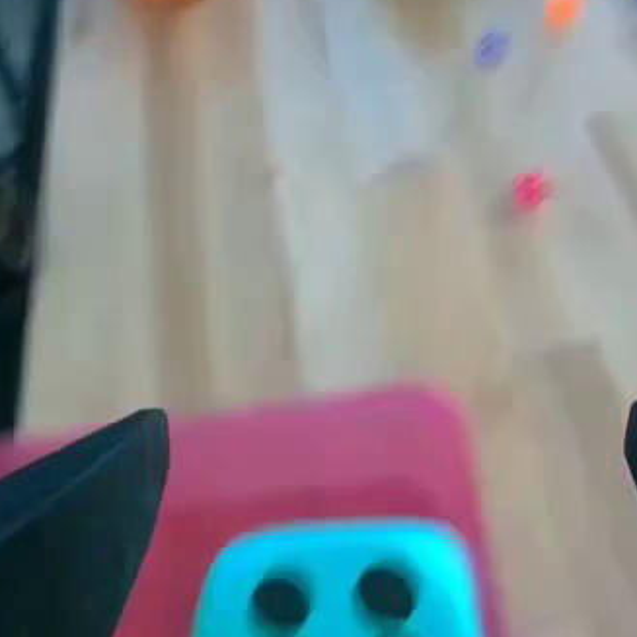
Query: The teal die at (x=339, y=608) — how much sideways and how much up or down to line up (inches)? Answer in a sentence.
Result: Shift 0.6 in left and 2.9 in down.
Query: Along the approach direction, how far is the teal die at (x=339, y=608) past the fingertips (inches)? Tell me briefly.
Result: About 1.5 in.
